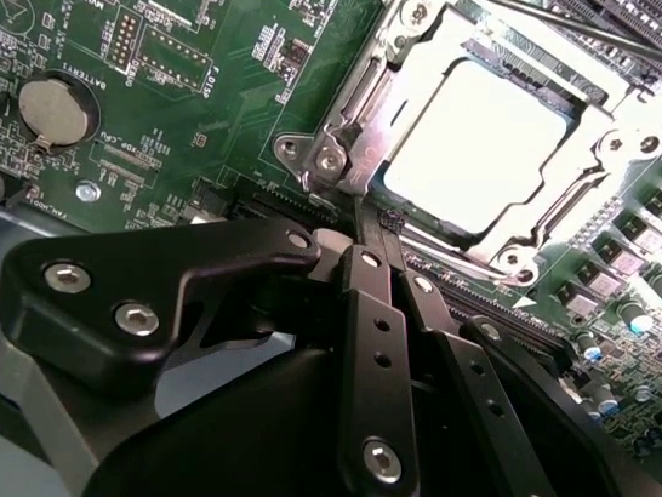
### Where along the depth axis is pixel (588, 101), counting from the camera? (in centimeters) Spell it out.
Thirteen centimetres

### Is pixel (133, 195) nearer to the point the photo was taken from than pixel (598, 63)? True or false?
False

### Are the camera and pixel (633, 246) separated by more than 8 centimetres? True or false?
True

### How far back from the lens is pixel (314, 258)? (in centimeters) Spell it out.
Eleven centimetres

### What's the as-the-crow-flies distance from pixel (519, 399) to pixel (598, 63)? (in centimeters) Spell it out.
Ten centimetres

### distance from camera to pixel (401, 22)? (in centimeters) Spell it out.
Twelve centimetres

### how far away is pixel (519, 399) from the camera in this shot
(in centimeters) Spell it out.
Ten centimetres

